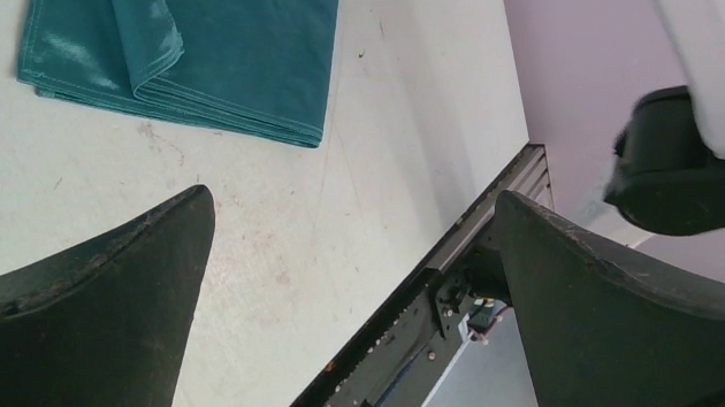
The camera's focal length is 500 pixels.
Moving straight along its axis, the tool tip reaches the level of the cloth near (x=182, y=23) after 20.9 cm.
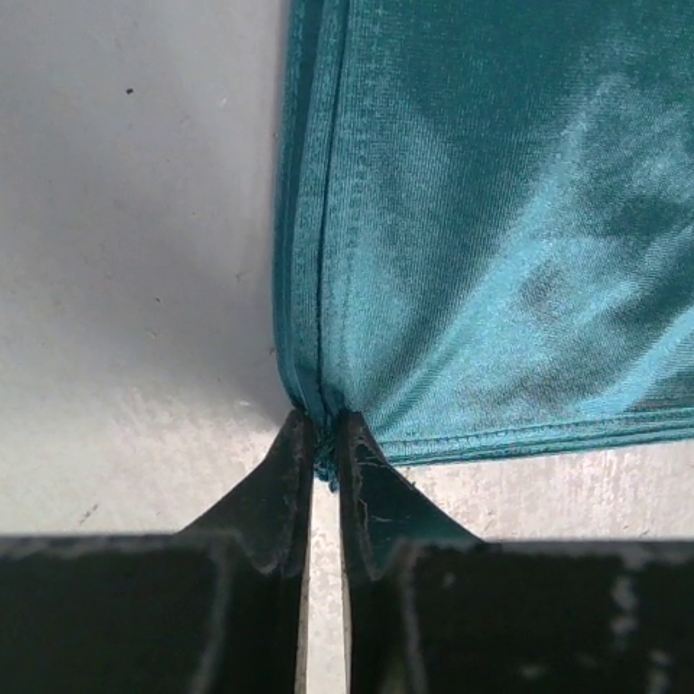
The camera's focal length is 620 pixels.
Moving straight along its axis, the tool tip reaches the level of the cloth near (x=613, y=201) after 3.4 cm.
